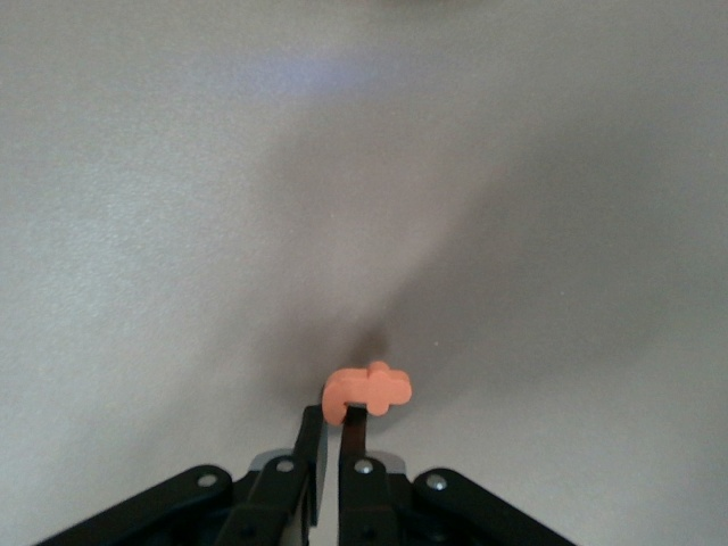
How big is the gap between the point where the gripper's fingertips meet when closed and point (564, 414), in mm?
90

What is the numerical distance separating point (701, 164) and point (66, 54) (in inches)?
8.34

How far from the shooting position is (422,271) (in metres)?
0.16

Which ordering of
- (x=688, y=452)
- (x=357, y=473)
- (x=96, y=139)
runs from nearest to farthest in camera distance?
1. (x=357, y=473)
2. (x=96, y=139)
3. (x=688, y=452)

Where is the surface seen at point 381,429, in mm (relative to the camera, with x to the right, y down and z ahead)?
(6, 60, 169)

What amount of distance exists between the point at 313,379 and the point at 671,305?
0.453ft

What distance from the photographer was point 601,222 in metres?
0.16

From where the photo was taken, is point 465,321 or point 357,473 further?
point 465,321

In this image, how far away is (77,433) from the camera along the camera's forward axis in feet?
0.53

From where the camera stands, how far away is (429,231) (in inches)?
6.01

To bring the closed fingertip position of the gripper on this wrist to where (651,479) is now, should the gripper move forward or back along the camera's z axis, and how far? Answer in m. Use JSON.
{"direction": "forward", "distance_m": 0.019}

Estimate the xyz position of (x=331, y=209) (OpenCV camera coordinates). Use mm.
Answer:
(-12, -22, 149)

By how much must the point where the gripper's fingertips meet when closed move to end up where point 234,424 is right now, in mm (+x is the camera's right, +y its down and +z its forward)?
(-39, -3, 1)

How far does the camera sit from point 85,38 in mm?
132

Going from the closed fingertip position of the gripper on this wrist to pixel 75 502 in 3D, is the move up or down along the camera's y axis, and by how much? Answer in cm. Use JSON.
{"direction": "down", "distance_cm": 2.7}

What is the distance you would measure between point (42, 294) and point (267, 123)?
3.79 inches

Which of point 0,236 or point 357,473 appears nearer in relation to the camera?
point 357,473

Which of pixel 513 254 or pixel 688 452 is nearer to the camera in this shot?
pixel 513 254

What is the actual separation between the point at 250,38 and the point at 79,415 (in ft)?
0.47

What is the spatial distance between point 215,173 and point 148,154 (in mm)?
22

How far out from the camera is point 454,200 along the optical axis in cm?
15.1

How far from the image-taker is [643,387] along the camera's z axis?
17.3cm

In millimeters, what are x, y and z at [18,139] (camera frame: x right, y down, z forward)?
(-109, -43, 137)

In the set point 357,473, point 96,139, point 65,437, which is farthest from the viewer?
point 65,437

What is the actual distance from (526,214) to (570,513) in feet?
0.42

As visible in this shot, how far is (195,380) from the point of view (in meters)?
0.16

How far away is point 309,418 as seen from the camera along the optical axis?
0.15 meters
